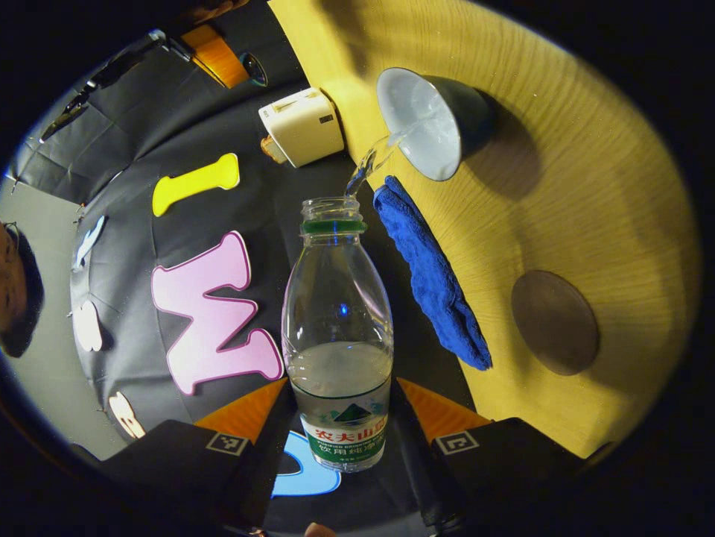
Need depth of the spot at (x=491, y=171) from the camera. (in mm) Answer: 117
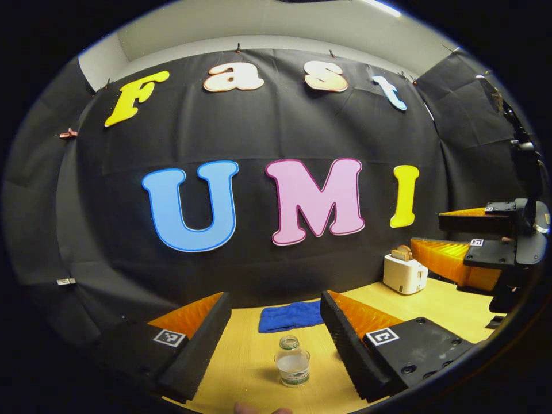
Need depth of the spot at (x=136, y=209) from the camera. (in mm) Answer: 516
